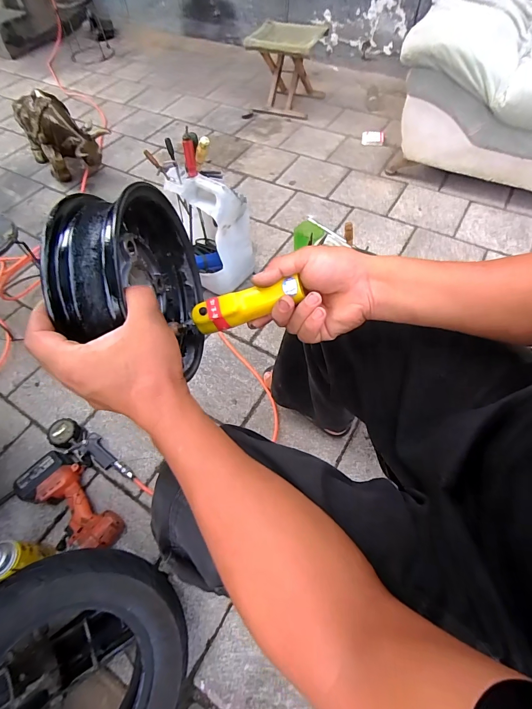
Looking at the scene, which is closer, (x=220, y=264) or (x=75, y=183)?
(x=220, y=264)

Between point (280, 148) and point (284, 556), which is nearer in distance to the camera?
point (284, 556)

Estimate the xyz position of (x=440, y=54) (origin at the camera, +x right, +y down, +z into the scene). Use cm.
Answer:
(55.6, -95.4, 109.0)

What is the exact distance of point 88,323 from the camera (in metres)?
0.313

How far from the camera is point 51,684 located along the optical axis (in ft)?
1.740

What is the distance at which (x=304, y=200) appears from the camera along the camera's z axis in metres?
1.386

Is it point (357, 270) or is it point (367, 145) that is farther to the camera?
point (367, 145)

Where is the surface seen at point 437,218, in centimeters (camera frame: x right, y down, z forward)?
(65.3, -52.0, 130.8)

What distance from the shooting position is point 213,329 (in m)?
0.433

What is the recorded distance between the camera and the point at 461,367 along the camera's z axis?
0.430 m

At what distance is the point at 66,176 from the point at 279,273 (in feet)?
4.882

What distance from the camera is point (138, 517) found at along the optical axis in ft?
2.513

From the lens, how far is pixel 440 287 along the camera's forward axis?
1.199 ft

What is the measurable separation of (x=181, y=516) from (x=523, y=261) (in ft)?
1.405

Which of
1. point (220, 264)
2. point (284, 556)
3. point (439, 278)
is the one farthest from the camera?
point (220, 264)

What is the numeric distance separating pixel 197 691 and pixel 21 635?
354mm

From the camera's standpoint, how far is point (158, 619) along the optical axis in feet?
1.660

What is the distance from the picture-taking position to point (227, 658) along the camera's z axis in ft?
2.102

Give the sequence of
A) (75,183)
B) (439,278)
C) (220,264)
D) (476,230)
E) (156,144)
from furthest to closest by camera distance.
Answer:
(156,144) → (75,183) → (476,230) → (220,264) → (439,278)

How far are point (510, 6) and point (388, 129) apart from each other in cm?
53.3

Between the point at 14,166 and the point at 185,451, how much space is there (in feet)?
6.191

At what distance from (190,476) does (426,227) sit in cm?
134.4

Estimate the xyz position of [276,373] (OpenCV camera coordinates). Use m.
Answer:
(0.023, 0.042, 0.771)
